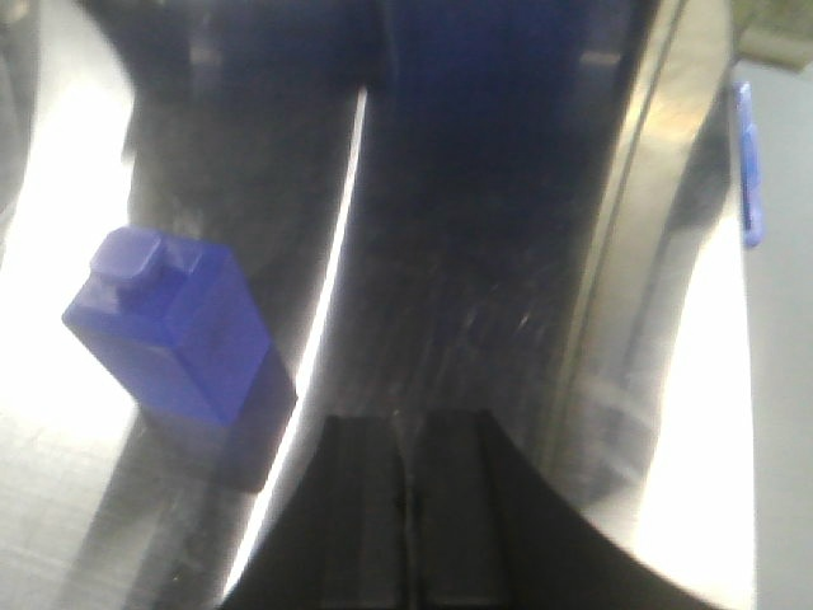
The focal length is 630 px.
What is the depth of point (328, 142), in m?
0.376
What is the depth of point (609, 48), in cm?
43.1
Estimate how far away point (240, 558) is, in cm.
23.9
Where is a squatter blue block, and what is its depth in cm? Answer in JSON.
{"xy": [165, 311], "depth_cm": 22.1}
